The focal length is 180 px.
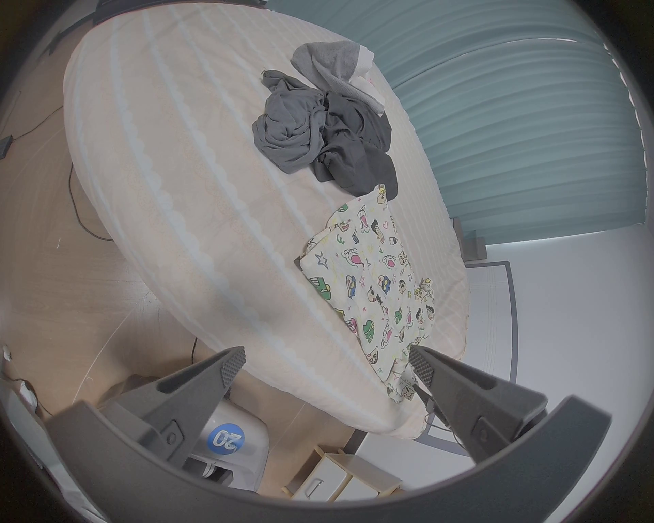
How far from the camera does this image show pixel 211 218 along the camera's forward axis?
0.19m

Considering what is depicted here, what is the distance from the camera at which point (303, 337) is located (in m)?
0.26

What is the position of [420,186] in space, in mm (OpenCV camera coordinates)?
(461, -368, 762)

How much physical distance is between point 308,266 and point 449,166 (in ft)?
5.51

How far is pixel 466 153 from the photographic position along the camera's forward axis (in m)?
1.06

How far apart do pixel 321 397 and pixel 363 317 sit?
18.1 centimetres

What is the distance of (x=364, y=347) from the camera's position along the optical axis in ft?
1.12

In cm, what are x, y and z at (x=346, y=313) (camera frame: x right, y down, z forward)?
(3.4, 8.7, 29.0)

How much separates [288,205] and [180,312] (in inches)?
8.62

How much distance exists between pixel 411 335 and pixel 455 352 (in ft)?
1.74

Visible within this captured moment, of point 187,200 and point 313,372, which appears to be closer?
point 187,200

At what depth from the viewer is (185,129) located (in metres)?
0.16

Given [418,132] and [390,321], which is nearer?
[390,321]

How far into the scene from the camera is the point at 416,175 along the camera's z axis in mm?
744

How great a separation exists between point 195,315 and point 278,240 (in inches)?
5.97

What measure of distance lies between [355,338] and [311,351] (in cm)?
10.9

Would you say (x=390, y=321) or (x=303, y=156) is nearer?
(x=303, y=156)

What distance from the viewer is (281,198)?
25.8 cm

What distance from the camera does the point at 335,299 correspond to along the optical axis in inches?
10.85

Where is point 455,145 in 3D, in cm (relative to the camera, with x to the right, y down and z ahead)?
(105.6, -94.8, 107.4)

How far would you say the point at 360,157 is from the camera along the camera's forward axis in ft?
1.01

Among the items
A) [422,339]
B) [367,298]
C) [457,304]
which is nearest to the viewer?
[367,298]

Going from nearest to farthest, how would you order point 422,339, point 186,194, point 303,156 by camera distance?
point 186,194 → point 303,156 → point 422,339
